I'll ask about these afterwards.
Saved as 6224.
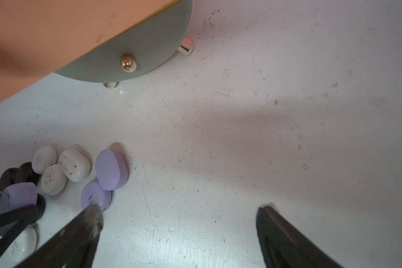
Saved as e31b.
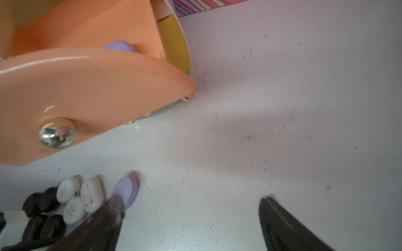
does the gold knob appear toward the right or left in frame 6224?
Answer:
Left
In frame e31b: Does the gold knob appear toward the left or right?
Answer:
Left
